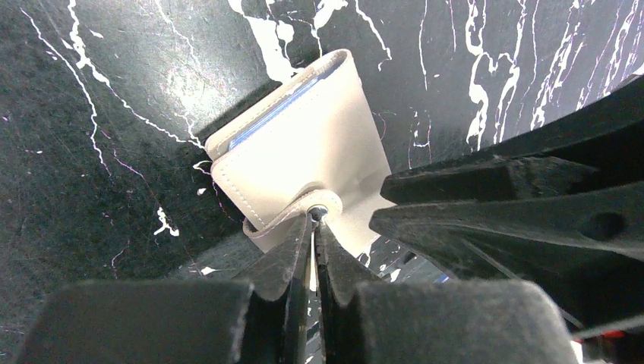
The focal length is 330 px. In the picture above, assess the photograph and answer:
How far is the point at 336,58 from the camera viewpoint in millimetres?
140

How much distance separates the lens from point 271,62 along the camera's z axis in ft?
0.438

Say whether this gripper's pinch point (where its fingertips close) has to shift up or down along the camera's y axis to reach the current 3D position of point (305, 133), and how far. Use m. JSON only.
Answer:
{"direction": "up", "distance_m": 0.039}

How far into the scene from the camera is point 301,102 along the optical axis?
12.8 cm

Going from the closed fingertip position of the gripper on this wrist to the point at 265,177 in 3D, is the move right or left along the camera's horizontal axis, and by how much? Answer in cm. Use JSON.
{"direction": "left", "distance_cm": 1.8}

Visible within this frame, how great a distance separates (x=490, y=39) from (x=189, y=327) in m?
0.248

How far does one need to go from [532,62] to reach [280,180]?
24.6cm

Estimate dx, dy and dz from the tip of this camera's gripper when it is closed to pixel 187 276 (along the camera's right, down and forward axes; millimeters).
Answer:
(-57, 25, 2)

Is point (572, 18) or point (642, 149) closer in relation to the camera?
point (642, 149)

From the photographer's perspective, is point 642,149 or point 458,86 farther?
point 458,86

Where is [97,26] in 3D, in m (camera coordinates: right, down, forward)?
(-0.065, -0.048, 0.097)

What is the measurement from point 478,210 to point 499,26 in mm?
168

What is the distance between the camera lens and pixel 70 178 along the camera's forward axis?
10.9 centimetres

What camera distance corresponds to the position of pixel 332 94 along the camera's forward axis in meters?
0.133

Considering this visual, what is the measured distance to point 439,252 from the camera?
131 millimetres

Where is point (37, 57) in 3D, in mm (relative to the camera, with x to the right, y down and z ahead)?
(-79, -36, 92)

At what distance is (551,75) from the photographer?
0.950 feet

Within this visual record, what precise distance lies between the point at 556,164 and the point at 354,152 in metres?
0.078

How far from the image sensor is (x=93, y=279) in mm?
127

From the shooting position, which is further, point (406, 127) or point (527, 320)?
point (406, 127)

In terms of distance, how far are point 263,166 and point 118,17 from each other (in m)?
0.066

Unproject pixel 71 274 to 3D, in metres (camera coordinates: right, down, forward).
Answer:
(-0.091, 0.033, 0.121)

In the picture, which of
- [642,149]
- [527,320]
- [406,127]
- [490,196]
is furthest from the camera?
[406,127]

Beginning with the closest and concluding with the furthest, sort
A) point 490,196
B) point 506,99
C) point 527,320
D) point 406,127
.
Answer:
point 527,320
point 490,196
point 406,127
point 506,99

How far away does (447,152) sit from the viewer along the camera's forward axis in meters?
0.239

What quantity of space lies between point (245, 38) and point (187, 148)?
4.7 centimetres

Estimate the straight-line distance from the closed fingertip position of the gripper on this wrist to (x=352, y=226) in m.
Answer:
0.036
